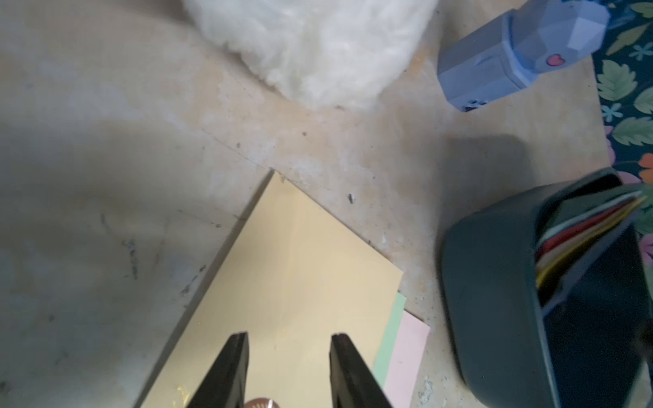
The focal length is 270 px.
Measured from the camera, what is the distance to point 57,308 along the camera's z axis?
9.4 cm

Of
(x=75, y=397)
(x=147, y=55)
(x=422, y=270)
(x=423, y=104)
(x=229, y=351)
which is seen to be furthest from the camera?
(x=423, y=104)

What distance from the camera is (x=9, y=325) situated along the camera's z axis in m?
0.085

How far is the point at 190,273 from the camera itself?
0.404 ft

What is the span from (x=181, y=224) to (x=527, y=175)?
0.390m

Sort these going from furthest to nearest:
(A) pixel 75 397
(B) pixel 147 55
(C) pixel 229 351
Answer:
(B) pixel 147 55 > (A) pixel 75 397 > (C) pixel 229 351

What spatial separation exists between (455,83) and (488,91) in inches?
1.06

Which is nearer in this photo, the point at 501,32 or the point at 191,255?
the point at 191,255

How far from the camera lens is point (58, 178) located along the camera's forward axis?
9.6cm

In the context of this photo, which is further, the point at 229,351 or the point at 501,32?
the point at 501,32

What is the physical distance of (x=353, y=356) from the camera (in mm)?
84

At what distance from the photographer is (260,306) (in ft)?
0.467

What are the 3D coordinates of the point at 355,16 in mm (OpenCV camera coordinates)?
(9, -59, 90)

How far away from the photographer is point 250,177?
0.146 m

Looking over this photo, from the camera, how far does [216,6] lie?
77 mm

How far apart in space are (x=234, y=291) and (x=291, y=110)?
105mm

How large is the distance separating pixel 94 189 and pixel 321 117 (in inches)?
5.15

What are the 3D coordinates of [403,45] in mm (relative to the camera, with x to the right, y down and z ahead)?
(30, -60, 110)

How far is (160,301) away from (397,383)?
164 millimetres

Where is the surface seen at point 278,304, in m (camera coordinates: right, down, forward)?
(-0.028, 0.052, 0.149)

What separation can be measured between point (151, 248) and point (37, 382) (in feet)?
0.190

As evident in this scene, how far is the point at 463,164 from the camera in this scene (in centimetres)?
27.5

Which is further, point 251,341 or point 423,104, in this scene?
point 423,104
